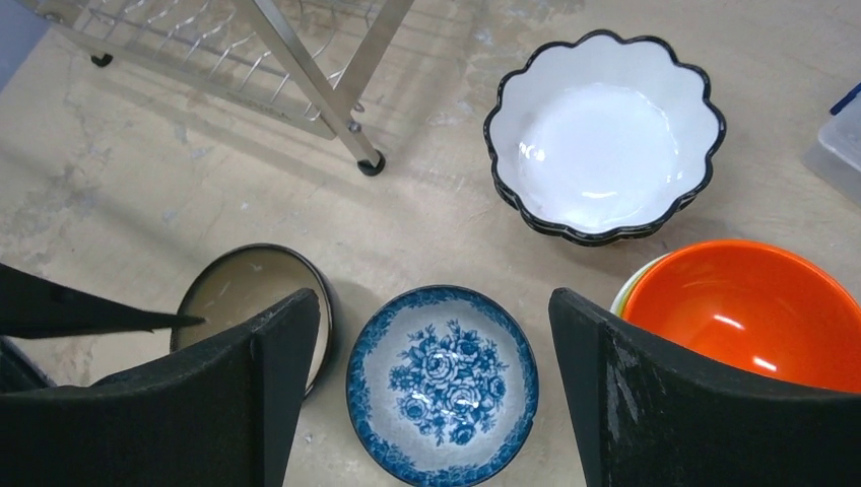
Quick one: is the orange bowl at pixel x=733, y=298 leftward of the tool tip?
no
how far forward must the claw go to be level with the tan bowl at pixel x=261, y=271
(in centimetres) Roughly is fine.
about 11 cm
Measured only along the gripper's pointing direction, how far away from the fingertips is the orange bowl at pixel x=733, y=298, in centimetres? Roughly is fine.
about 5 cm
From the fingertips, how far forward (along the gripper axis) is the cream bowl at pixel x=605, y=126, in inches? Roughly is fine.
about 7 in
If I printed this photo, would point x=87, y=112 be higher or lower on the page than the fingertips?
higher
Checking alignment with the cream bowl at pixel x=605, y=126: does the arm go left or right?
right
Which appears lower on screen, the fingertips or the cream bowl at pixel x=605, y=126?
the fingertips
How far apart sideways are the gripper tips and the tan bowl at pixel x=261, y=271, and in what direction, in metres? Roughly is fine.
left by 0.13 m
